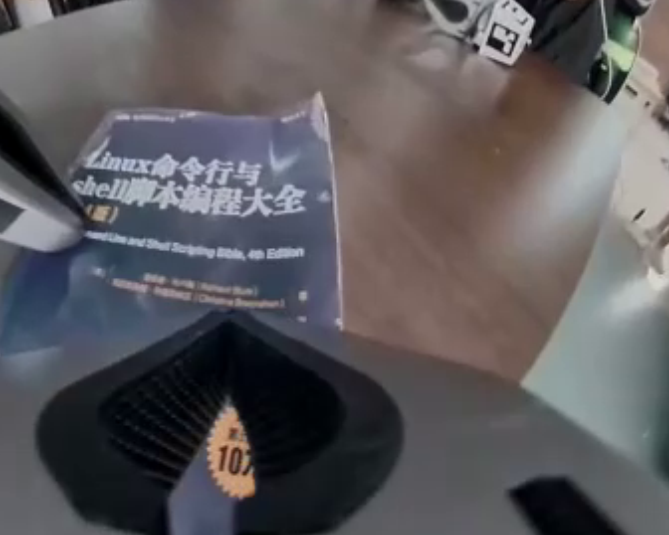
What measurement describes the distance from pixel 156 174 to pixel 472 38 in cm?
57.4

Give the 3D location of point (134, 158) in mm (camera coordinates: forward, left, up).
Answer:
(158, 130, 67)

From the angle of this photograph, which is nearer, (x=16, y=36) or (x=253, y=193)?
(x=253, y=193)

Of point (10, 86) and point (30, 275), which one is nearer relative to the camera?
point (30, 275)

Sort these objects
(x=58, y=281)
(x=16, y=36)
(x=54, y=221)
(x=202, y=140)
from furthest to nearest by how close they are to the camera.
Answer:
(x=16, y=36)
(x=202, y=140)
(x=58, y=281)
(x=54, y=221)

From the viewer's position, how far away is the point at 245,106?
254 mm

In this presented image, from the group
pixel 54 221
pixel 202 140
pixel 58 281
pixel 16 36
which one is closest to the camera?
pixel 54 221

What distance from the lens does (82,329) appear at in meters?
0.118

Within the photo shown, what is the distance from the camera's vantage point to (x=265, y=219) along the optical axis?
16.7 centimetres

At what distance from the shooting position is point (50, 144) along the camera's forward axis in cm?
17.7

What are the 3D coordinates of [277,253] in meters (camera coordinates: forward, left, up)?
(0.161, 0.029, 0.007)

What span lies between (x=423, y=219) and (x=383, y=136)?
95 mm

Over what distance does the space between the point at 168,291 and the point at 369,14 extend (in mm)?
579

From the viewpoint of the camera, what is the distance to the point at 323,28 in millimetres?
373

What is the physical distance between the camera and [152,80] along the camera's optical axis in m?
0.243

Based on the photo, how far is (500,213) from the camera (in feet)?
0.877

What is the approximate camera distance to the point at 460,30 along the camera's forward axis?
1.466ft

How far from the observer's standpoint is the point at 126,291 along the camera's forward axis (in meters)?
0.130

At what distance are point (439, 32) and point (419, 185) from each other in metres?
0.420

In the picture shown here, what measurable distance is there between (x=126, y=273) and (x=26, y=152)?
92 mm

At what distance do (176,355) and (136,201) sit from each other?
113mm

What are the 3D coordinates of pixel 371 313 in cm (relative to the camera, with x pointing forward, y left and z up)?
(19.7, -2.2, -2.8)

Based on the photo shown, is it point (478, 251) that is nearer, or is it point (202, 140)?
point (202, 140)
